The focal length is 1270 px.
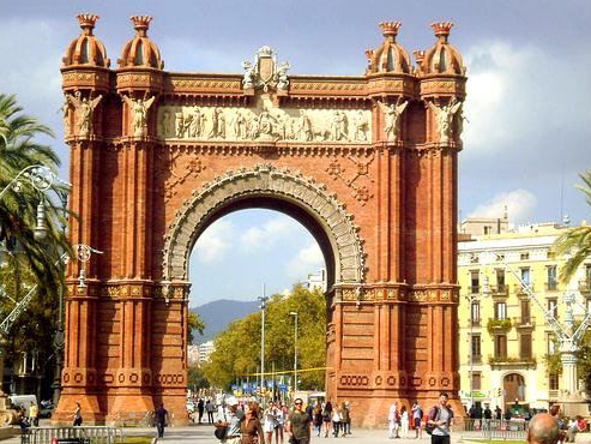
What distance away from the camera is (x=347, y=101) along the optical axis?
5507 cm

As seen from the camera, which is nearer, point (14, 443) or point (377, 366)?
point (14, 443)

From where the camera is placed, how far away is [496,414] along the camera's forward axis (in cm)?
7658

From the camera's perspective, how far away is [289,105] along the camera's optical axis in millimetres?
54990

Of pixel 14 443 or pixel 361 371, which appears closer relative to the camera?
pixel 14 443

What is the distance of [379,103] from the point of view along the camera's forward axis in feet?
178

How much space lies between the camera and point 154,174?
177 ft

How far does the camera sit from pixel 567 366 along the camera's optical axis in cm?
4956

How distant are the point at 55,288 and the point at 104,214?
5.39m

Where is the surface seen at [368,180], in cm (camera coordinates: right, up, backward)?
(315, 178, -5473)

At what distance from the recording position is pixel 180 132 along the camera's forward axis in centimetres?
5439

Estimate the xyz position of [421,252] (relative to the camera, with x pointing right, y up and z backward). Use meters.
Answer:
(5.42, -1.32, -54.67)

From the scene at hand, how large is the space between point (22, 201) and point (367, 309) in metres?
16.1

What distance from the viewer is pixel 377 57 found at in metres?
55.0

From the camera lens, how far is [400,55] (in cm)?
5475

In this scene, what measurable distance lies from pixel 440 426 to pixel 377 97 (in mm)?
30676

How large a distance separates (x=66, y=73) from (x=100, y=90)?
157 cm

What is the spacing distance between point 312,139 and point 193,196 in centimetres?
567

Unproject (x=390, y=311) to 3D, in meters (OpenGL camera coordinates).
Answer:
(3.98, -3.75, -53.30)

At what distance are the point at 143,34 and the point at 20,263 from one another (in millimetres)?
21675

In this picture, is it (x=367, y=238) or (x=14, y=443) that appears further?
(x=367, y=238)
